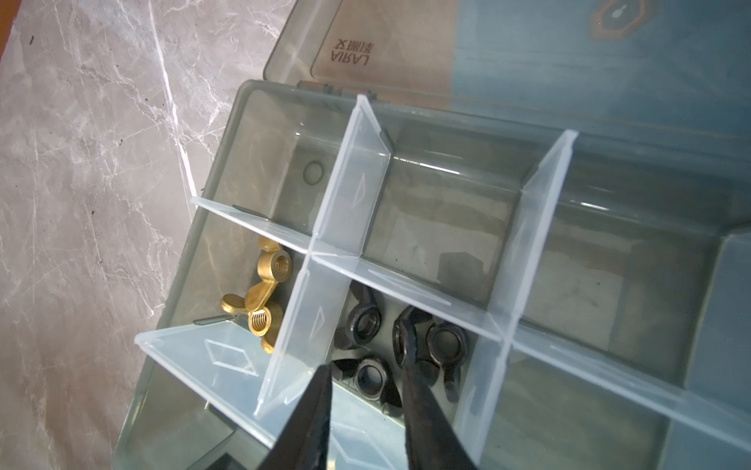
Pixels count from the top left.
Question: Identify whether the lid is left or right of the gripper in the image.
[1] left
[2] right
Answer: 2

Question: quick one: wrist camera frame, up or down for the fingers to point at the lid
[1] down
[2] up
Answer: 2

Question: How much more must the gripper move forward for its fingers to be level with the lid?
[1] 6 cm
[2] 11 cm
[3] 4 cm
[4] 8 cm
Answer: 4

